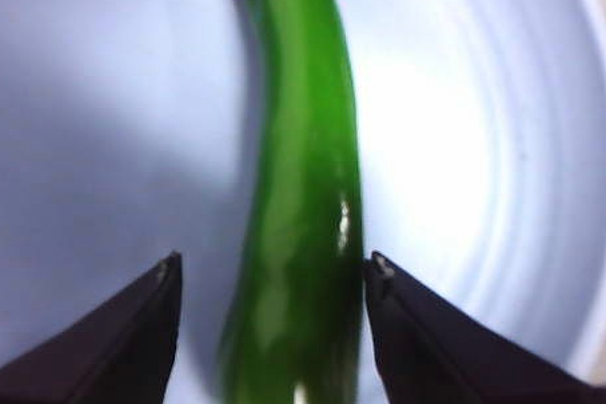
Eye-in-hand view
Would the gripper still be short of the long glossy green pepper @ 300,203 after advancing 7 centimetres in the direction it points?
no
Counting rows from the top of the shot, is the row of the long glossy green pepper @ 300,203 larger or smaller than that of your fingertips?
smaller
